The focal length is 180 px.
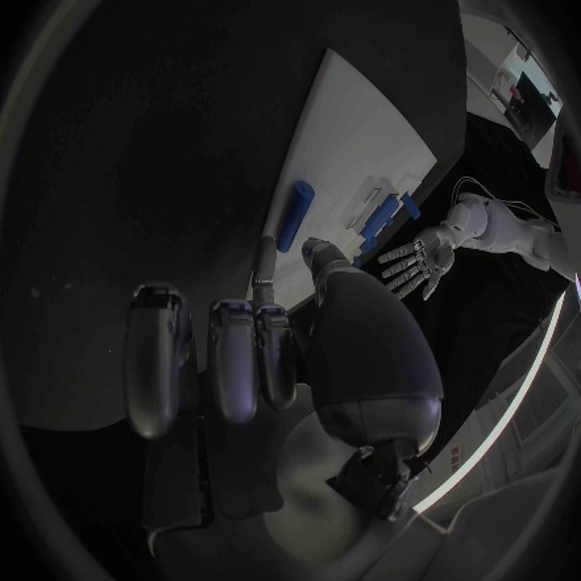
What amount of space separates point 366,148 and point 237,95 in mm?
112

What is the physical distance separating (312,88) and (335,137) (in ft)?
0.118

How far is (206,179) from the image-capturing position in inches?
2.91

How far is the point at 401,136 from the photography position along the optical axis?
12.9 centimetres

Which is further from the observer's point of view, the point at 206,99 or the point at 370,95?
the point at 370,95

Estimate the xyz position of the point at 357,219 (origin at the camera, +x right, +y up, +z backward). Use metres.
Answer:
(0.092, 0.078, -0.226)

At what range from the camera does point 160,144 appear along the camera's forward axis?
0.047 m

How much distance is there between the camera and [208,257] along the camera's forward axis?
121mm

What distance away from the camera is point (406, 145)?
0.149 m

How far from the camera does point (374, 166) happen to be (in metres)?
0.149

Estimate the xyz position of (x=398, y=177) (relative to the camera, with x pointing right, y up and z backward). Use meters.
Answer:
(0.152, 0.127, -0.203)

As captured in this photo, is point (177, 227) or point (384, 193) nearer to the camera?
point (177, 227)

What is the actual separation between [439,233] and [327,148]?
0.424m

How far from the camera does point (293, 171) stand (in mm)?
100

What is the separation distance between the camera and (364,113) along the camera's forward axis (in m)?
0.088

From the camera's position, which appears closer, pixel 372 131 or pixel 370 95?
pixel 370 95

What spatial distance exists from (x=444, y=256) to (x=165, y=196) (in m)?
0.489

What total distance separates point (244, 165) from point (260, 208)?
0.036 metres

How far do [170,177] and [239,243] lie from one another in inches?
2.91

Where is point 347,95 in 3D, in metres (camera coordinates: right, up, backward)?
(0.031, 0.085, -0.071)

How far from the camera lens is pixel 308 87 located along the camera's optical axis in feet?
0.207

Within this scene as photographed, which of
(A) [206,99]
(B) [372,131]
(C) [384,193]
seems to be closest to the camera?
(A) [206,99]

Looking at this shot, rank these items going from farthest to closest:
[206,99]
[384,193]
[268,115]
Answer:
[384,193] > [268,115] > [206,99]
